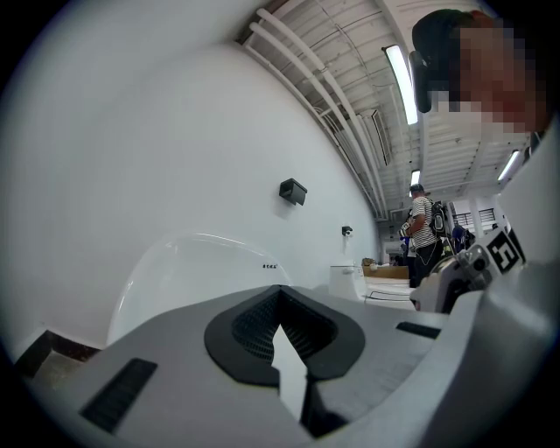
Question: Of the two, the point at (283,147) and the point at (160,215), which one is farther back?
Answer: the point at (283,147)

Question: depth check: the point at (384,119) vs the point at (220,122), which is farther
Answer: the point at (384,119)

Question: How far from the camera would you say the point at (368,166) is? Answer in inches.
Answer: around 94.6 inches

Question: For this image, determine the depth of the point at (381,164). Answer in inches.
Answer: around 99.6 inches

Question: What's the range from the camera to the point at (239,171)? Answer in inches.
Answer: around 26.4 inches

